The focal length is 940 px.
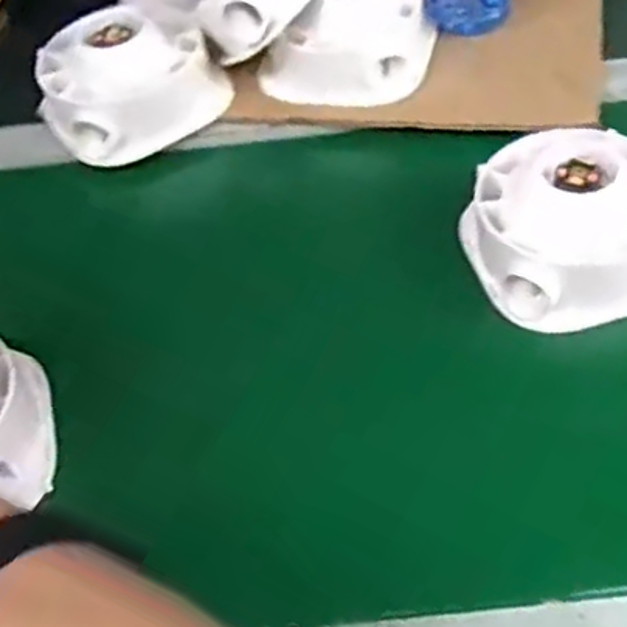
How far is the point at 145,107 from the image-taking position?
2.366ft

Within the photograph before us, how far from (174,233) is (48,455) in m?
0.258

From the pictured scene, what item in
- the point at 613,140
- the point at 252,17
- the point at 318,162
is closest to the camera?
the point at 613,140

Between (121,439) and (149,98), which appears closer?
(149,98)

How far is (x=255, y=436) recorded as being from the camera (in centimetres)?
83.6

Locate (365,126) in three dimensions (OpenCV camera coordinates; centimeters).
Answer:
(4.3, -15.2, 75.4)

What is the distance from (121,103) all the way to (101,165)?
52mm

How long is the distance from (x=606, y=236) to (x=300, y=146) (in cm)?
30.0

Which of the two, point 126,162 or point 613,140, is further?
point 126,162

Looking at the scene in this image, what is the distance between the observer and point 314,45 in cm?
72.0

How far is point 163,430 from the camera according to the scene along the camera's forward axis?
0.814 metres

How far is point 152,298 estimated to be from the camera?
788 mm

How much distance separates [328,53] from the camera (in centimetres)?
71.9

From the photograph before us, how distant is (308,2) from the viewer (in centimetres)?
69.1

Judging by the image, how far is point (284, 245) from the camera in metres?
0.800

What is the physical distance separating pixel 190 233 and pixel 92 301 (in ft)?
0.312

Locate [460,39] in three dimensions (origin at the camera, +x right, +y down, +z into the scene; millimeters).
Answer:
(125, -234, 782)

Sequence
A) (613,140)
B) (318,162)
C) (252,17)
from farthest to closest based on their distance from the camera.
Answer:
1. (318,162)
2. (252,17)
3. (613,140)

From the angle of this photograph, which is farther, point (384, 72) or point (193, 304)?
point (193, 304)

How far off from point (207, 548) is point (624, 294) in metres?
0.437

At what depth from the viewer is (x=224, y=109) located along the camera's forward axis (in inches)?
29.45

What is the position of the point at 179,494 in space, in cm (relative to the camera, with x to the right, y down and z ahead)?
(-11.2, 15.3, 81.8)

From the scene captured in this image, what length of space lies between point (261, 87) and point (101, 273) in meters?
0.197
